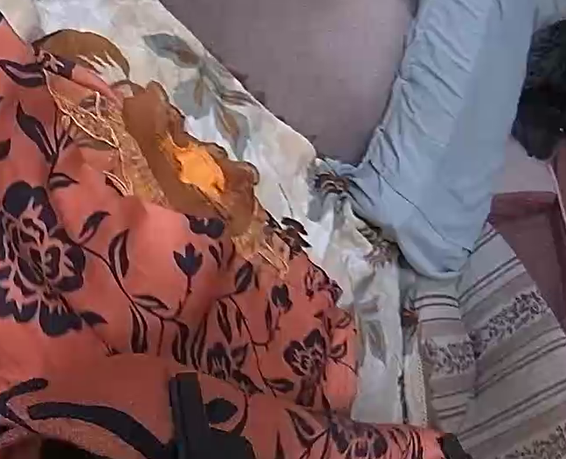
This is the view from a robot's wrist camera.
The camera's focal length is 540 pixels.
Locate a pale blue pillow and estimate the distance from the camera (inches).
(447, 92), 32.6 in
Along the viewing direction, how far away is point (544, 358) in inches? Leave out the unit.
37.7
At what distance from the camera does point (446, 22) appear in inches? Leave out the unit.
30.6
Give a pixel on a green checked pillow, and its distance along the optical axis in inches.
not in frame
